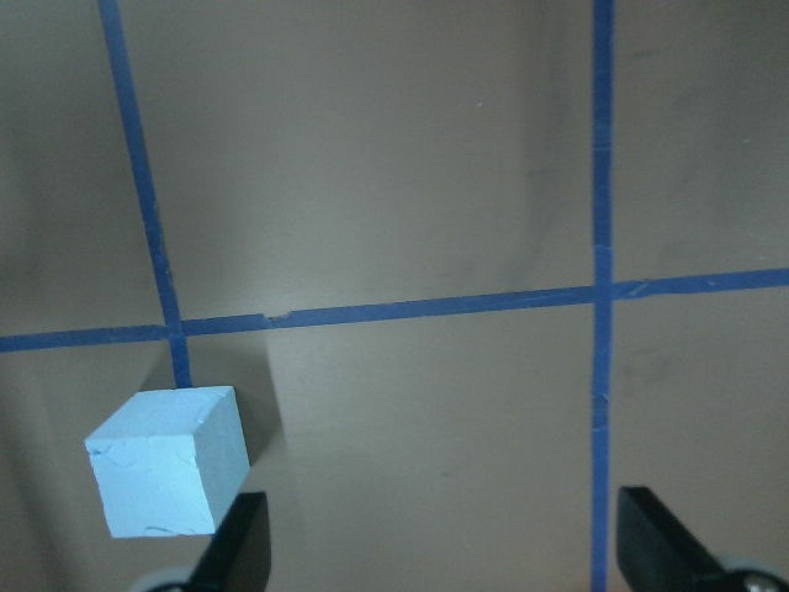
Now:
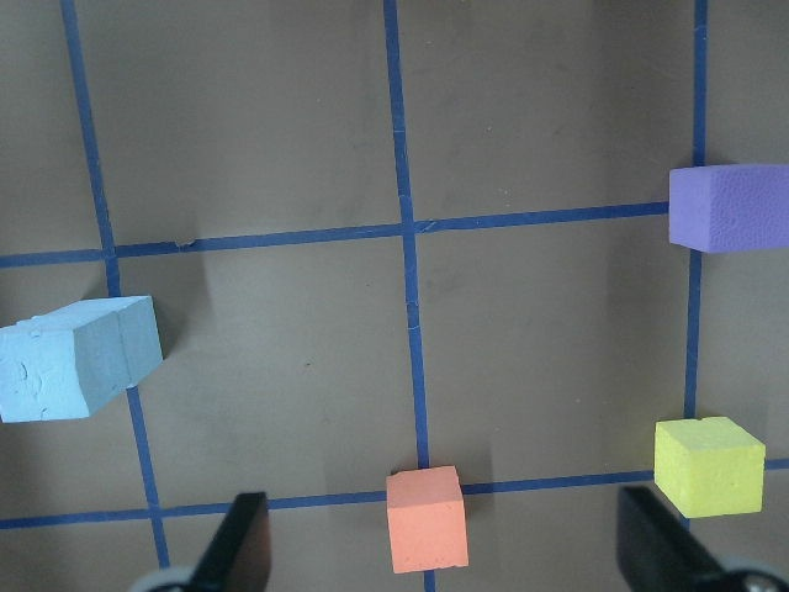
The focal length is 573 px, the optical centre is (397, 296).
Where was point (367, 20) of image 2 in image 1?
out of view
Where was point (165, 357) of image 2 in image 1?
[253, 463]
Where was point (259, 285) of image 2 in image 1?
[382, 372]
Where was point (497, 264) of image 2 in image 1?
[735, 343]
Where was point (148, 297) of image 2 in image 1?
[230, 388]
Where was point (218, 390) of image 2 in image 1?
[325, 505]
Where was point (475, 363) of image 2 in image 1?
[687, 477]
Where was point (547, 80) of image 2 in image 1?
out of view
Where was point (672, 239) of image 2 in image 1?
out of view
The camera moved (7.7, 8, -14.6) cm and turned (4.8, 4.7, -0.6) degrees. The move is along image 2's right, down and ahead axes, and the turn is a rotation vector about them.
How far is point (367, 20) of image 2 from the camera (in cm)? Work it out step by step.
In image 1: out of view, so can't triangulate
Depth by eye ~ 43.2 cm
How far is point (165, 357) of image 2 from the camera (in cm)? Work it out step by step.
In image 1: (253, 463)
Lens distortion: small
Corrected for the turn = (253, 463) rotated by (-4.8, -4.7, 0.6) degrees = (195, 520)
Disparity in y = 520 - 357 = 163 px
Pixels from centre = 520 - 296 = 224 px
Depth = (focal length * move down - pixels from centre * move ahead) / disparity = (573 * 8 - 224 * (-14.6)) / 163 = (4584 - (-3270.4)) / 163 = 7854.4 / 163 = 48.2 cm
